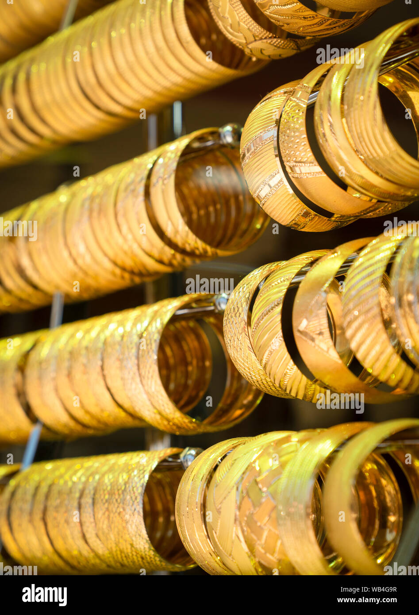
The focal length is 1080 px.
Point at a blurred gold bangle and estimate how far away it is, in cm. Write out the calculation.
Position in the image: (318, 327)
Opposite edges: (317, 261), (343, 390)
Apparent size = √((343 - 317)² + (390 - 261)²) = 132 px
Real size ≈ 6.2 cm
Depth = focal length × real size / apparent size = 1080 × 6.2 / 132 = 50.7 cm
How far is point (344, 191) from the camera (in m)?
0.52
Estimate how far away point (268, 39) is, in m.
0.60
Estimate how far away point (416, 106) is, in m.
0.55
